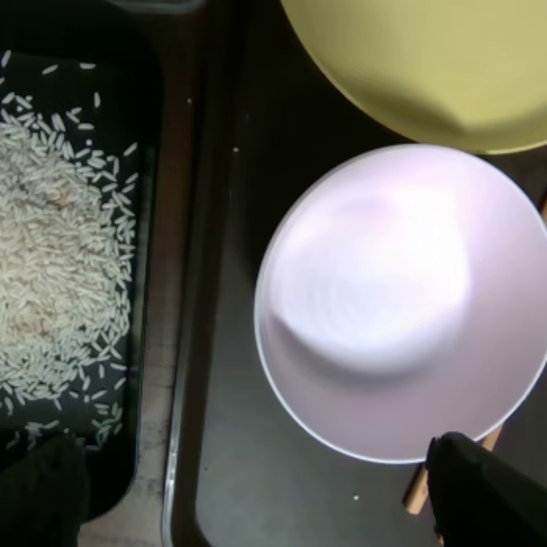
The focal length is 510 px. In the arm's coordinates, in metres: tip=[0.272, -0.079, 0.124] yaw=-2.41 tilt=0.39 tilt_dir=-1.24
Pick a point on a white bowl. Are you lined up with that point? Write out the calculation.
White bowl: at (407, 305)
Where the gripper would land: (204, 328)
Gap right in the image ≈ 0.093 m
Gap up in the image ≈ 0.009 m
Image right, in the arm's axes = (cos(yaw), sin(yaw)) = (cos(-2.41), sin(-2.41)) = (-0.744, -0.668)
Image up, in the arm's axes = (-sin(yaw), cos(yaw)) = (0.668, -0.744)
Move = gap right · image right + gap up · image up = 0.093 · (-0.744, -0.668) + 0.009 · (0.668, -0.744) = (-0.063, -0.069) m
Goal = tip + move = (0.272, -0.079) + (-0.063, -0.069) = (0.209, -0.148) m
Length of the move = √((-0.063)² + (-0.069)²) = 0.093 m
Lined up (within 0.02 m)? 0.093 ≥ 0.02, so no
